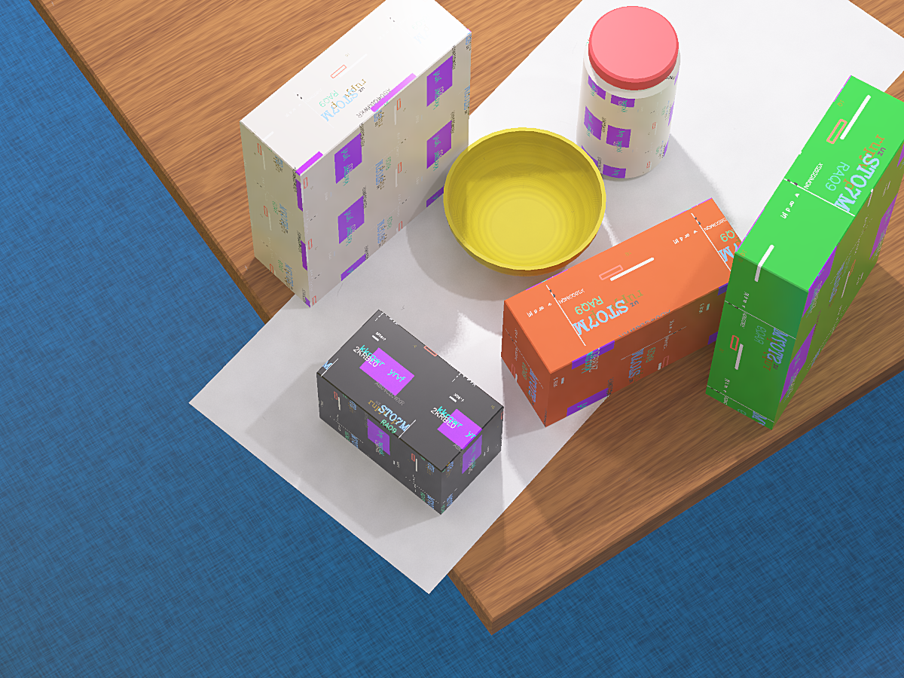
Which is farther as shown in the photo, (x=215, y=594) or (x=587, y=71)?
(x=215, y=594)

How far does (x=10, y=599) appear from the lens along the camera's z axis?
3.026 meters

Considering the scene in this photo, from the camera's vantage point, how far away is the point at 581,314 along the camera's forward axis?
2.049 meters

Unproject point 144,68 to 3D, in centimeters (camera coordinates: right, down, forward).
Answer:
(-24.0, -21.0, 224.4)

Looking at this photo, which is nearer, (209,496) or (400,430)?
(400,430)

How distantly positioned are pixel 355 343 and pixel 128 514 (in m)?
1.069

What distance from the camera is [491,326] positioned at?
2.148 metres

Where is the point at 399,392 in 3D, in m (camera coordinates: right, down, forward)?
(-0.037, 0.038, 2.037)

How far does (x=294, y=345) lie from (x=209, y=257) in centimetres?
108.3

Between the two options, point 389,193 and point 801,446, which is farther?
point 801,446

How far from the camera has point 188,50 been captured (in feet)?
7.388

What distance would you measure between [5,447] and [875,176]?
4.599ft

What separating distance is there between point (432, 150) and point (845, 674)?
1090 mm

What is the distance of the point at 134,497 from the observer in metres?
3.079

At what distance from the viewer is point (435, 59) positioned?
201.4 cm

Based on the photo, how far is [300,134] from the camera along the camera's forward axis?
6.518 feet

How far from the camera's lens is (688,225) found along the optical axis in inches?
81.93

